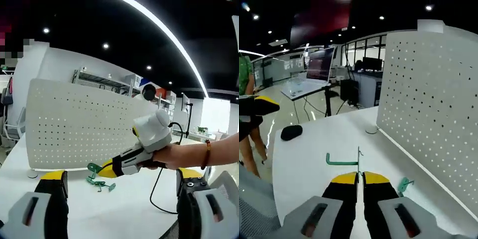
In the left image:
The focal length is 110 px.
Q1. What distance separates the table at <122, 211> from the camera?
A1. 226 mm

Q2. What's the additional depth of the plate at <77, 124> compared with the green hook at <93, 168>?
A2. 177 mm

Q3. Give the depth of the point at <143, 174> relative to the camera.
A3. 475 mm

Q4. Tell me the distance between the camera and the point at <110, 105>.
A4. 473 mm

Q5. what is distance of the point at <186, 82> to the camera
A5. 4007 mm

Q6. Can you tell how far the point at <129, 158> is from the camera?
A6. 238 mm

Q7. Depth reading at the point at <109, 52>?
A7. 2778 mm

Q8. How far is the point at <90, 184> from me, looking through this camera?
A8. 342 mm

